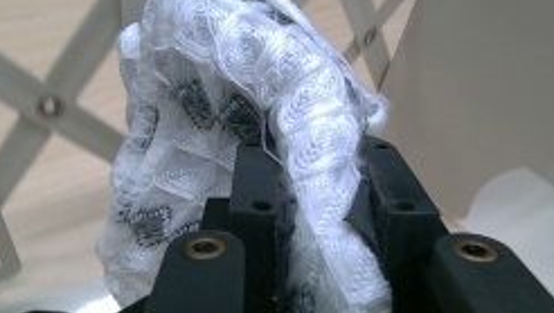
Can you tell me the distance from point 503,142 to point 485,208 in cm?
9.7

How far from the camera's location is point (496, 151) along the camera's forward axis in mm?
226

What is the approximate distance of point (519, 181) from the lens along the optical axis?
32.9 centimetres

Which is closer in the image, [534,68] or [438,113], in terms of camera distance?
[534,68]

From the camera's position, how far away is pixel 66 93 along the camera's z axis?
166mm

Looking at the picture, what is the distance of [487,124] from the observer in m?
0.223

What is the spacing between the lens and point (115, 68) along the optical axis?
1.163ft

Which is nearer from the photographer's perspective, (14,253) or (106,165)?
(14,253)

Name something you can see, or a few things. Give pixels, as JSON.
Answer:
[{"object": "cloth", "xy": [246, 93]}]

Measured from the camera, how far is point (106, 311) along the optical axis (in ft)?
0.739

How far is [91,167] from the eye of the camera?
286mm

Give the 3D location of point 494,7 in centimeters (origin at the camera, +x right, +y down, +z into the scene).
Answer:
(8.8, -6.0, 19.7)

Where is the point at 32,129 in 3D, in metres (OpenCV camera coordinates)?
(-0.087, -0.010, 0.172)

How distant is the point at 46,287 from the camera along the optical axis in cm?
23.1

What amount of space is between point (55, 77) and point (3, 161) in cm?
4.0

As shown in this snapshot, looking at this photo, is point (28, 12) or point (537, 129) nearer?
point (537, 129)

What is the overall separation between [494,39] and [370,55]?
2.07 inches

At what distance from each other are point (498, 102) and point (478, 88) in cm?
1.0
